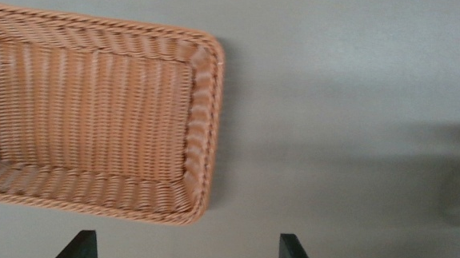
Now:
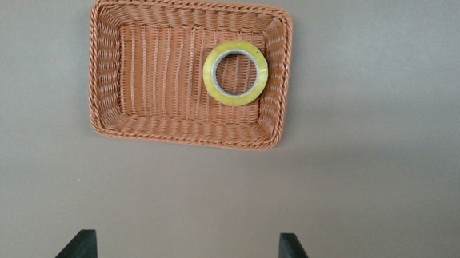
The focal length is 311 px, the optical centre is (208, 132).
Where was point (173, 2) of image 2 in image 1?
[52, 17]
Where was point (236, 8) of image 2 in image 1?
[143, 30]
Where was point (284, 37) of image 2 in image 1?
[211, 74]
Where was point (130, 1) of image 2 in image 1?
out of view
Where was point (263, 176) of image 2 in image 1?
[191, 245]
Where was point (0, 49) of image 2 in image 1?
out of view
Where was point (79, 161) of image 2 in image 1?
out of view
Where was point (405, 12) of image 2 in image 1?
[383, 42]
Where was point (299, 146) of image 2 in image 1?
[238, 210]
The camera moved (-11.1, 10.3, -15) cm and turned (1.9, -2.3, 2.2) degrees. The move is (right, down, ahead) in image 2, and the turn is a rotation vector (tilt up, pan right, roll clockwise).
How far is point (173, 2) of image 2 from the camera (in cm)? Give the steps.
Same point in image 1: (52, 17)
Lens distortion: small
Without the rotation = (52, 17) rotated by (-1.9, 2.3, -2.2) degrees = (65, 36)
Parallax in x = 65 − 173 = -108 px
Pixels from centre = 65 − 208 = -143 px
Depth = (focal length × move right − pixels from centre × move ahead) / parallax = (311 × (-11.1) − (-143) × (-15)) / (-108) = (-3452.1 − 2145) / (-108) = -5597.1 / (-108) = 51.8 cm
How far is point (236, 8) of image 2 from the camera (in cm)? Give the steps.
Same point in image 1: (143, 30)
Lens distortion: small
Without the rotation = (143, 30) rotated by (-1.9, 2.3, -2.2) degrees = (153, 44)
Parallax in x = 153 − 236 = -83 px
Pixels from centre = 153 − 208 = -55 px
Depth = (focal length × move right − pixels from centre × move ahead) / parallax = (311 × (-11.1) − (-55) × (-15)) / (-83) = (-3452.1 − 825) / (-83) = -4277.1 / (-83) = 51.5 cm
